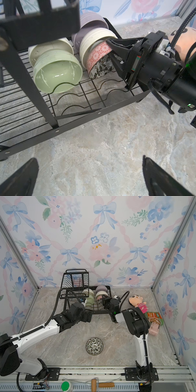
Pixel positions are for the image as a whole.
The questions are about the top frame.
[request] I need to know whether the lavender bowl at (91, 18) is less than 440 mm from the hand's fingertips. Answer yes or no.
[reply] Yes
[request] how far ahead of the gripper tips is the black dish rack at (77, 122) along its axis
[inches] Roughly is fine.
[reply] 5 in
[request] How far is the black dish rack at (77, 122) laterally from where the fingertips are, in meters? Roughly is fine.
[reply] 0.03 m left
